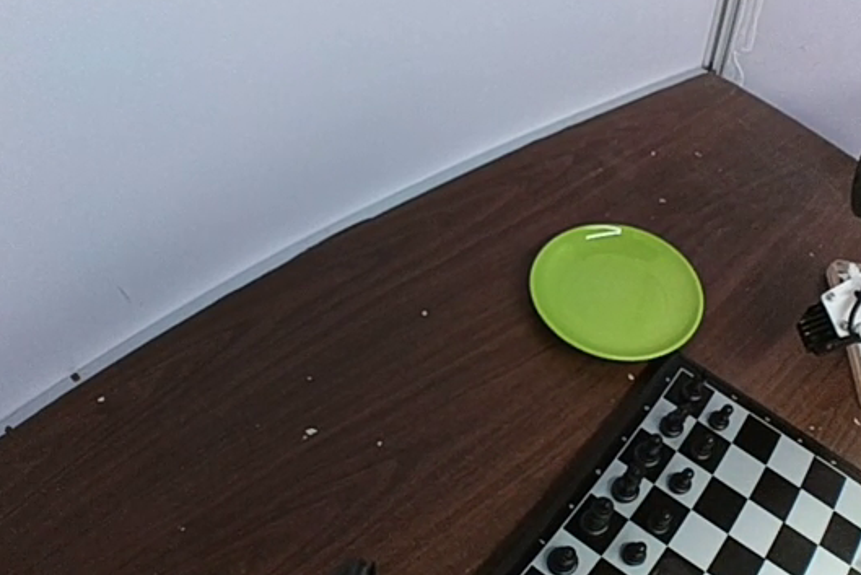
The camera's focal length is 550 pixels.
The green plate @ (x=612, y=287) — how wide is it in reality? 15.1cm
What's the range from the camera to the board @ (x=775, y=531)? 32.7cm
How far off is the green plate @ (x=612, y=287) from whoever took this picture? 47.5cm
